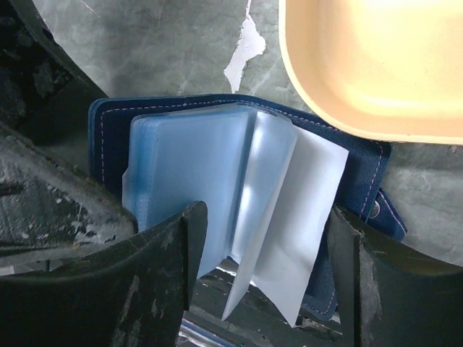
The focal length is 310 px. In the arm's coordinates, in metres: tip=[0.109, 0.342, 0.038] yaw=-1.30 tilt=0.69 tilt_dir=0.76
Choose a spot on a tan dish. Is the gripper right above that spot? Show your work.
Tan dish: at (437, 71)
Going straight down, the gripper lands at: (268, 208)
Gap right in the picture ≈ 0.069 m
Gap up in the picture ≈ 0.064 m
Picture right, in the arm's axes = (cos(yaw), sin(yaw)) = (cos(-1.30), sin(-1.30)) = (0.267, -0.964)
Picture up, in the arm's axes = (-sin(yaw), cos(yaw)) = (0.964, 0.267)
Move = gap right * picture right + gap up * picture up = 0.069 * (0.267, -0.964) + 0.064 * (0.964, 0.267) = (0.080, -0.049) m
Target = tip + move = (0.109, 0.342) + (0.080, -0.049) = (0.189, 0.293) m
Distance to move = sqrt(0.080^2 + (-0.049)^2) = 0.094 m
Lined up (within 0.02 m)? 0.094 >= 0.02, so no
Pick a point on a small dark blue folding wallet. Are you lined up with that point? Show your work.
Small dark blue folding wallet: at (360, 195)
Going straight down, the gripper lands at: (268, 208)
Gap right in the picture ≈ 0.041 m
Gap up in the picture ≈ 0.006 m
Picture right, in the arm's axes = (cos(yaw), sin(yaw)) = (cos(-1.30), sin(-1.30)) = (0.267, -0.964)
Picture up, in the arm's axes = (-sin(yaw), cos(yaw)) = (0.964, 0.267)
Move = gap right * picture right + gap up * picture up = 0.041 * (0.267, -0.964) + 0.006 * (0.964, 0.267) = (0.017, -0.038) m
Target = tip + move = (0.109, 0.342) + (0.017, -0.038) = (0.126, 0.304) m
Distance to move = sqrt(0.017^2 + (-0.038)^2) = 0.042 m
Lined up (within 0.02 m)? 0.042 >= 0.02, so no
